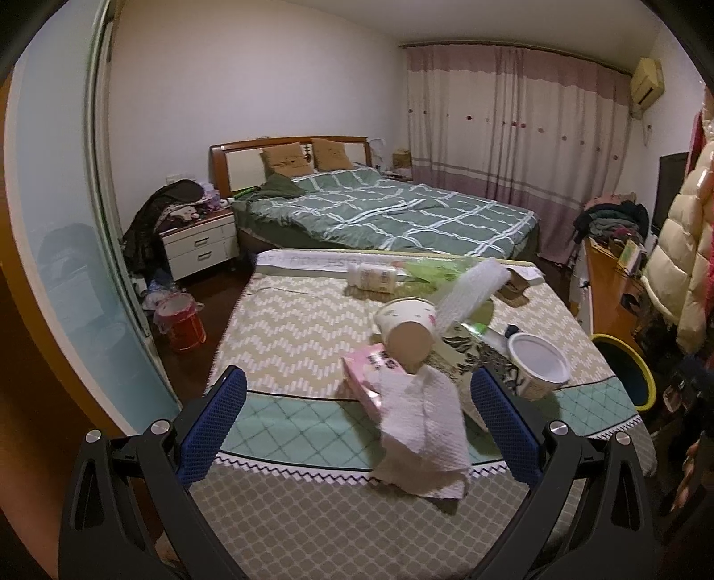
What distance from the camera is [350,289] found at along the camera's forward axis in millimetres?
494

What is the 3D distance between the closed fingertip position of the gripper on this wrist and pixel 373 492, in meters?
0.160

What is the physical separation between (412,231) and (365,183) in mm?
1417

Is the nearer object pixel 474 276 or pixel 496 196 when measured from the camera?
pixel 474 276

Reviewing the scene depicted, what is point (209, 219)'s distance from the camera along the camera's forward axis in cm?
175.8

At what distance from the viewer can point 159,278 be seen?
5.376 ft

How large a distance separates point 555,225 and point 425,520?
3.205 metres

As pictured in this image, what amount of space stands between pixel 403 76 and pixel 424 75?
1.266ft

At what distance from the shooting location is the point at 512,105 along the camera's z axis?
216.5 cm

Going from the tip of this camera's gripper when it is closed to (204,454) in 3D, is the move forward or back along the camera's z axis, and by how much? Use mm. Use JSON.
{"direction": "back", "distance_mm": 64}

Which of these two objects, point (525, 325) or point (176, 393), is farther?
point (176, 393)

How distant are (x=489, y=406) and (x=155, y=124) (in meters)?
2.485

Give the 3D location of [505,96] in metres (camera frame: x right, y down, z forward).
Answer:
(1.731, -2.255, 2.163)

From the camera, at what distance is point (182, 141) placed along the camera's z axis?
1.647 metres

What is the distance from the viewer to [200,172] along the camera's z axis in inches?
73.93

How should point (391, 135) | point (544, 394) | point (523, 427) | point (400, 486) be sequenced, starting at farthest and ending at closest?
point (391, 135), point (544, 394), point (400, 486), point (523, 427)

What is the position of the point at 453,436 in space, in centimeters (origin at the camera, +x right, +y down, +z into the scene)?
(8.8, 12.7, 21.0)

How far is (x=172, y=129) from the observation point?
153.1 centimetres

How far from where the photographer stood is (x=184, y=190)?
5.327 ft

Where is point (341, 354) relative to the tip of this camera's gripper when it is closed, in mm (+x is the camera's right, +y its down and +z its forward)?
(-16, 44, 226)

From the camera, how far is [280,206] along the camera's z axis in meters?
1.661

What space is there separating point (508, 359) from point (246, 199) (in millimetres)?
2153

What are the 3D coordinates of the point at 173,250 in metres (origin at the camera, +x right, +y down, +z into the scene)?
(-1.264, -0.305, 1.604)

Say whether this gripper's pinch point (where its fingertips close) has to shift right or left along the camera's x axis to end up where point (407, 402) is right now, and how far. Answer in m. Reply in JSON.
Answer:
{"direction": "right", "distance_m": 0.049}

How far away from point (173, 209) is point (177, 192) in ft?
0.492

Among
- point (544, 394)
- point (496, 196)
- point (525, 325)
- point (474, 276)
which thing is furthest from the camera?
point (496, 196)
